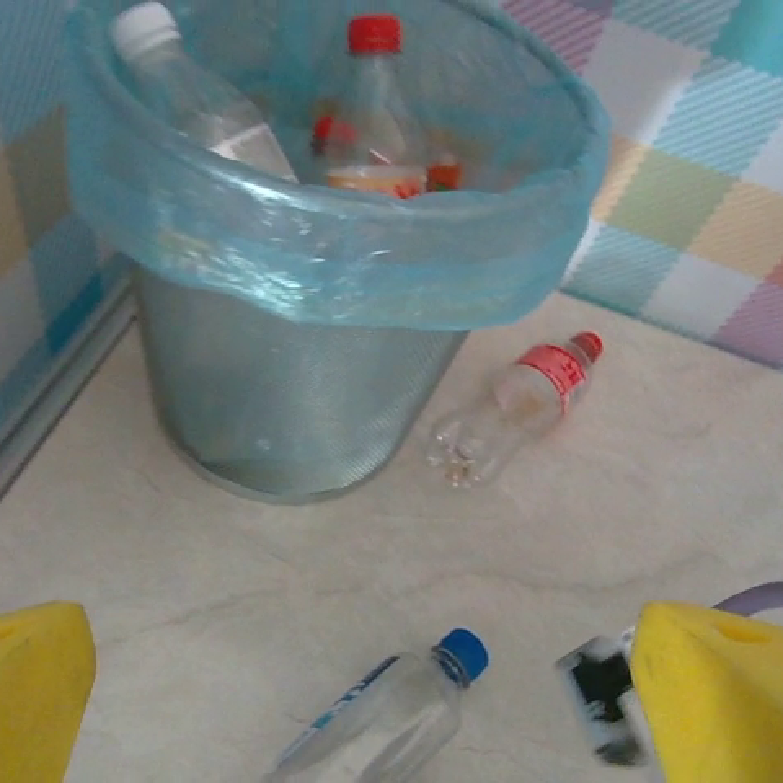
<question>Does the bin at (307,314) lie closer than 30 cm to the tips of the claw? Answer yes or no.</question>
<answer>yes</answer>
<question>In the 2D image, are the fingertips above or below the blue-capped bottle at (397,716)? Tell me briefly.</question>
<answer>The fingertips appear above the blue-capped bottle at (397,716) in the 2D image.</answer>
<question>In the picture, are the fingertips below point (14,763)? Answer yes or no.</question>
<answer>No.</answer>
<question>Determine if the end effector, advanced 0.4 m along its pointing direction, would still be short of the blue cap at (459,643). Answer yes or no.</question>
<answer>no</answer>
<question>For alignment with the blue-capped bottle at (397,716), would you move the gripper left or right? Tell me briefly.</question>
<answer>The blue-capped bottle at (397,716) lies to the gripper's right.</answer>
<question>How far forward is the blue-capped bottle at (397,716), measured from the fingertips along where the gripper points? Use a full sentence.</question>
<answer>Along where the gripper points, the separation between its tips and the blue-capped bottle at (397,716) is 17.6 cm.</answer>
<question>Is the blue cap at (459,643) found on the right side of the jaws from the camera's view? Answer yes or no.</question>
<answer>yes</answer>
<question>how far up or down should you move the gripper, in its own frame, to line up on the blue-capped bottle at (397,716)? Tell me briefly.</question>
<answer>It's 25.0 cm down in the gripper's frame.</answer>
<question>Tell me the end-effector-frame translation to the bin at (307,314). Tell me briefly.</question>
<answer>You'd move 2.3 cm left, 2.1 cm down and 20.3 cm forward.</answer>
